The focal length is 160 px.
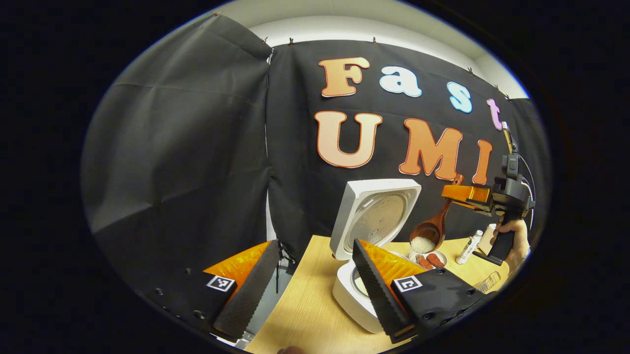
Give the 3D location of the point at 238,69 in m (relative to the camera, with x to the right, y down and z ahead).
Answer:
(-0.363, -0.586, 0.517)

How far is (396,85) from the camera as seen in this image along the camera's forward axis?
590 mm

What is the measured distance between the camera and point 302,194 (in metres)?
0.910

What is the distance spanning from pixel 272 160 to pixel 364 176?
50.5 cm

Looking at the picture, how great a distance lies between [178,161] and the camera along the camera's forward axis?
0.346 m

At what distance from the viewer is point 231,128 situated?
56.2cm

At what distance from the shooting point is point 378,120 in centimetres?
66.1

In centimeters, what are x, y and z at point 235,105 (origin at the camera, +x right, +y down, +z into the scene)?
(-34.2, -35.5, 55.8)

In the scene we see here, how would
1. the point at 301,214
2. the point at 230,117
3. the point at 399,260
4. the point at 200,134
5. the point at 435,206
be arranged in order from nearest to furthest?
the point at 399,260 → the point at 200,134 → the point at 230,117 → the point at 435,206 → the point at 301,214

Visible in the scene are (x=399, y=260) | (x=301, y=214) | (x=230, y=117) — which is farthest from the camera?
(x=301, y=214)

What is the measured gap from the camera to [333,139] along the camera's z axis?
0.758 metres

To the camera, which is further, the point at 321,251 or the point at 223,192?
the point at 321,251

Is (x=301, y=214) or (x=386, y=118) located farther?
(x=301, y=214)

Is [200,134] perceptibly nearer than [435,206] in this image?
Yes

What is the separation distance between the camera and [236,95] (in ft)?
1.805

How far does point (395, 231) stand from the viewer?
41.0 centimetres

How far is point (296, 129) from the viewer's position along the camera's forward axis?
824mm

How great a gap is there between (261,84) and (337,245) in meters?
0.926

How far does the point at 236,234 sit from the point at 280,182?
410mm

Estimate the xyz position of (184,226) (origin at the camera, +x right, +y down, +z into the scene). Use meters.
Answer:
(-0.423, 0.183, 0.358)

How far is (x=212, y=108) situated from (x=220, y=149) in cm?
18.9

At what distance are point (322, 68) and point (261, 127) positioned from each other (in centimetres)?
52.4

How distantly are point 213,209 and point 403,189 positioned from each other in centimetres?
61.5
